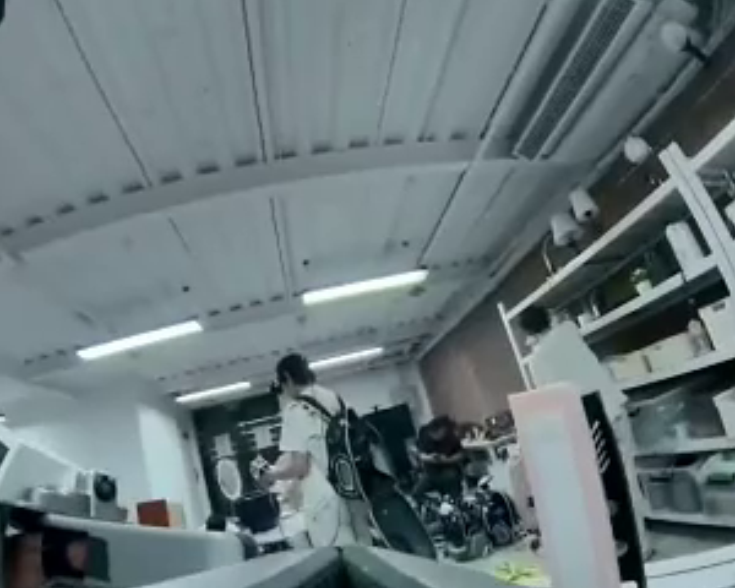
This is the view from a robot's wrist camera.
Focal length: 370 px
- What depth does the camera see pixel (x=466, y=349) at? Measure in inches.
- 225.2 in
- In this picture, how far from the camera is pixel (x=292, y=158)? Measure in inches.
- 94.3 in
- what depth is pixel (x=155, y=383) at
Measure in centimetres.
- 493.4 cm
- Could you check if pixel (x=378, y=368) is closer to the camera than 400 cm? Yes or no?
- No
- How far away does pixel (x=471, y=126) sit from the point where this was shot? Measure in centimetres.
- 259.2 cm
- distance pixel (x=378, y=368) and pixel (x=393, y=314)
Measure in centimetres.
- 103.4 cm
